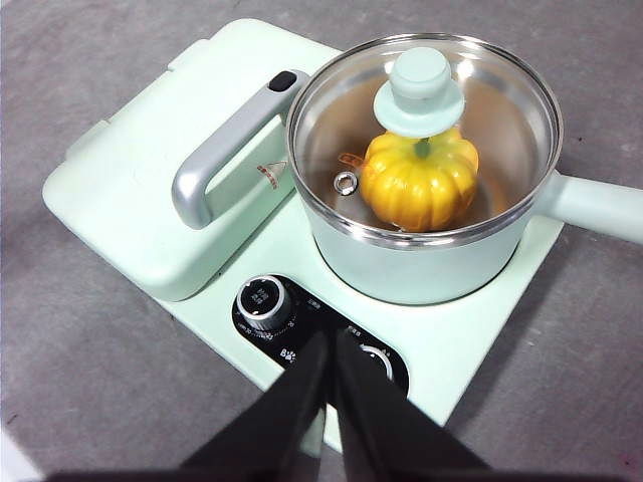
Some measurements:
Along the viewing direction, how far away is the spot at x=484, y=22? Spell it out. twenty-one inches
Verify: the small steamer seen at x=422, y=265 has smaller depth from the camera than the lid seen at x=472, y=111. Reply YES or NO. YES
How far into the scene is the pumpkin seen at x=419, y=181, counting from the camera? Spell it out. twelve inches
The spot at x=601, y=392 — depth? Spell it out. twelve inches
Need the closer of the spot at x=331, y=61 and the spot at x=29, y=191 to the camera. the spot at x=331, y=61
If I'm looking through this camera, how far away is the spot at x=354, y=202? Spell it out. thirteen inches
distance the pumpkin seen at x=419, y=181 and the small steamer seen at x=422, y=265
Spell it out. three inches
Estimate depth: the spot at x=204, y=150. Spell it out. twelve inches
